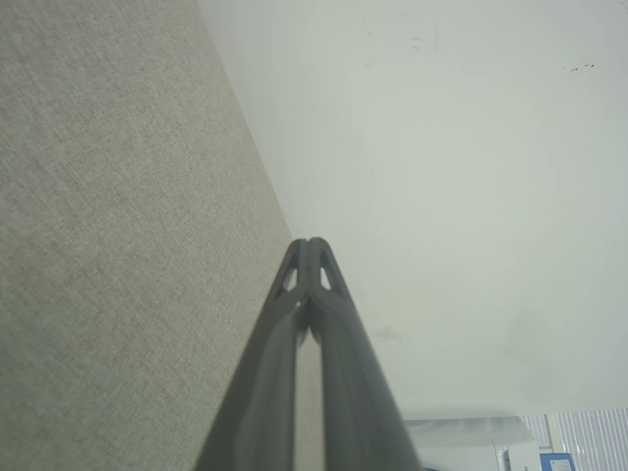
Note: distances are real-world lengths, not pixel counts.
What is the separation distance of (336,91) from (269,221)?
0.29 metres

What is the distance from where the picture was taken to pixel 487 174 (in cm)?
59.7

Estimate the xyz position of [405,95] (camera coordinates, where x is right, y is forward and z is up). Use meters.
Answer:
(0.158, 0.533, 0.240)

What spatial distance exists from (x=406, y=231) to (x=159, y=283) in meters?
0.58

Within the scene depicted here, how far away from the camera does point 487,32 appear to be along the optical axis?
46.3 cm

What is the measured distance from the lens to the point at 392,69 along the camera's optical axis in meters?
0.51

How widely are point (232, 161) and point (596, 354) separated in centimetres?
99.4

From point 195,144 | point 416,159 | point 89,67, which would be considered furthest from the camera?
point 416,159

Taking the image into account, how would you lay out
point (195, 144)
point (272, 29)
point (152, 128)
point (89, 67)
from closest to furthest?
1. point (89, 67)
2. point (152, 128)
3. point (195, 144)
4. point (272, 29)

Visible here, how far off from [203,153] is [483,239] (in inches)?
24.53

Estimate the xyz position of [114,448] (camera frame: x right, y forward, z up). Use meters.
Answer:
(-0.103, 0.164, -0.110)

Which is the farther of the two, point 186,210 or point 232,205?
point 232,205

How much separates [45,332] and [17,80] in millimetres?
113

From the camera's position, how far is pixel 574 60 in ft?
1.53

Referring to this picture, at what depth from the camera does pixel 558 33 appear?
0.45m

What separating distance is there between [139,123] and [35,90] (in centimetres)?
6.3

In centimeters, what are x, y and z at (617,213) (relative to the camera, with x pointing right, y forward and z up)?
(61.0, 60.3, 4.3)

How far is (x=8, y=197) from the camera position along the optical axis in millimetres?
130

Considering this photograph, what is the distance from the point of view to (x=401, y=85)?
1.718 ft

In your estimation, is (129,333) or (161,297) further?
(161,297)

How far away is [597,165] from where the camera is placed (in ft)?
1.82

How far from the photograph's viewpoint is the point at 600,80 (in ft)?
1.56

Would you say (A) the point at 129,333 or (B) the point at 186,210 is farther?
(B) the point at 186,210
